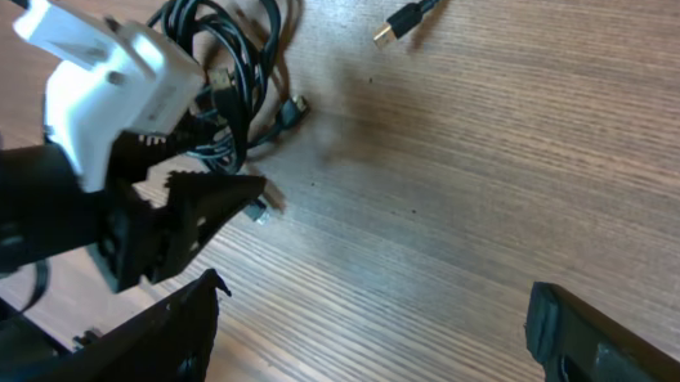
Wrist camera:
| the small plug @ column 406, row 17 distance from lens | 9.6in. |
| gripper-frame vertical shift to the small plug @ column 406, row 17 | Up: 1.6in. |
| side offset the small plug @ column 406, row 17 | Right: 0.6in. |
